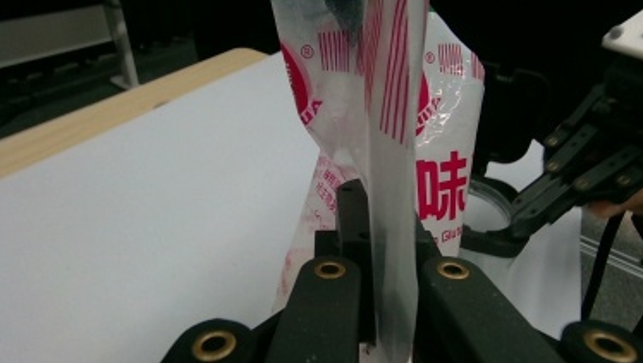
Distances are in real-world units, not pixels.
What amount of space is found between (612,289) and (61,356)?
1438mm

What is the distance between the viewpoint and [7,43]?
1.51 metres

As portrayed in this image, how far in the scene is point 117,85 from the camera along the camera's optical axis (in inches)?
75.11

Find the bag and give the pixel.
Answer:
(384, 152)

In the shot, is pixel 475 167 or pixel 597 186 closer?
pixel 597 186

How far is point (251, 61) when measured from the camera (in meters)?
0.67

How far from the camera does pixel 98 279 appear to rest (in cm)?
29.0

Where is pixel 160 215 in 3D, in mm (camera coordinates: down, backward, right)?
(31, -346, -147)

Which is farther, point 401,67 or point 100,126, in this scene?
point 100,126

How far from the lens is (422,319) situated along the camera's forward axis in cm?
7.1

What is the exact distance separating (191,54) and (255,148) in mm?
2099

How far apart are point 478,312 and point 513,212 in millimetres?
212

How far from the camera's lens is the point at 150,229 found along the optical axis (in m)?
0.33

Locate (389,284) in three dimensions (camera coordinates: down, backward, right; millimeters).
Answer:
(21, -74, 14)

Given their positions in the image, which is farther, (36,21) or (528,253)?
(36,21)

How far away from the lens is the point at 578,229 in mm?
383

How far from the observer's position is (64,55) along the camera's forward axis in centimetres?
192.9

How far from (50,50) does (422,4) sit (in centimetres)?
202.3
